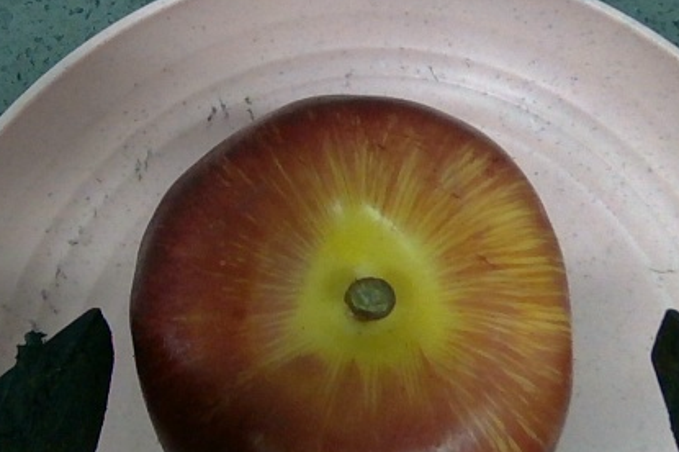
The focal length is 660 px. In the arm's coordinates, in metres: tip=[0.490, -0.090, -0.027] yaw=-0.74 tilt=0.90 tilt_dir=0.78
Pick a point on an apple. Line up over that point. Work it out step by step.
Apple: pixel (352, 323)
Where the gripper would land: (382, 332)
Error right in the picture: about -0.006 m
Error up in the picture: about -0.001 m
Picture right, in the arm's axes = (cos(yaw), sin(yaw)) = (cos(-0.74), sin(-0.74)) = (0.738, -0.674)
Picture up, in the arm's axes = (-sin(yaw), cos(yaw)) = (0.674, 0.738)
Move = error right * picture right + error up * picture up = -0.006 * (0.738, -0.674) + (-0.001) * (0.674, 0.738) = (-0.005, 0.003) m
Goal = tip + move = (0.490, -0.090) + (-0.005, 0.003) = (0.485, -0.087) m
Length of the move = sqrt((-0.005)^2 + 0.003^2) = 0.006 m
Already lined up (within 0.02 m)? 0.006 < 0.02, so yes
